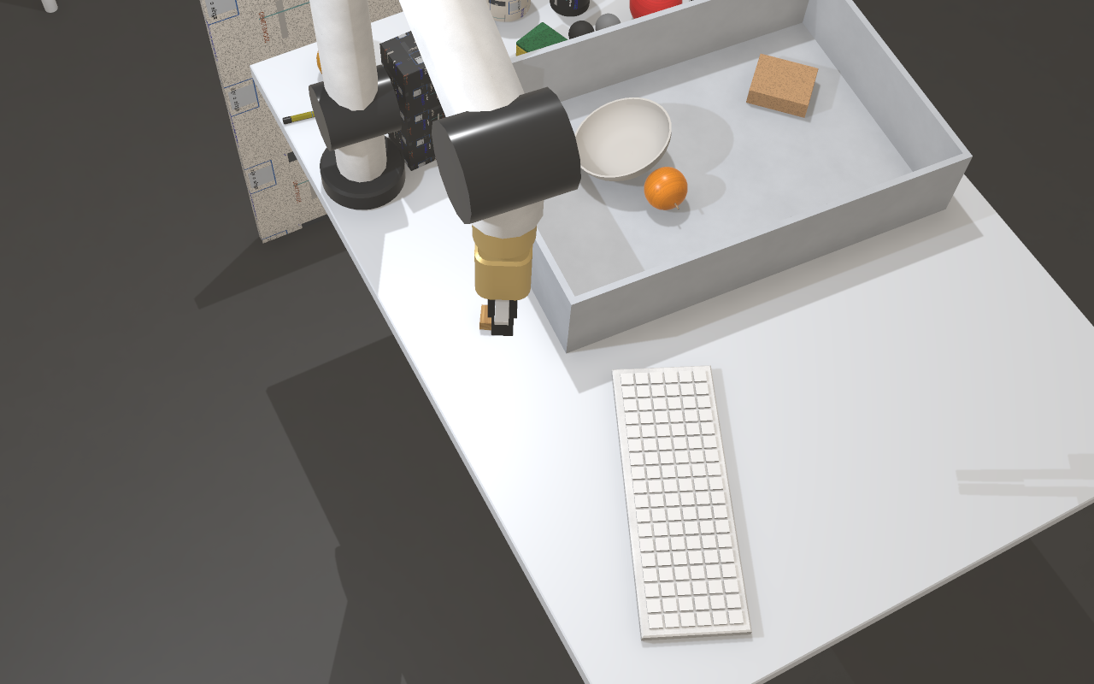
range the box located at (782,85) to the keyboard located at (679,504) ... 2 ft
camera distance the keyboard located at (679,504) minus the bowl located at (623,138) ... -1 ft
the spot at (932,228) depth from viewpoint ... 6 ft
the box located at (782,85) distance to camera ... 6 ft
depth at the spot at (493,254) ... 4 ft
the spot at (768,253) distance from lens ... 6 ft
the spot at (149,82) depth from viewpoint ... 9 ft
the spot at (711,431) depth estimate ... 5 ft
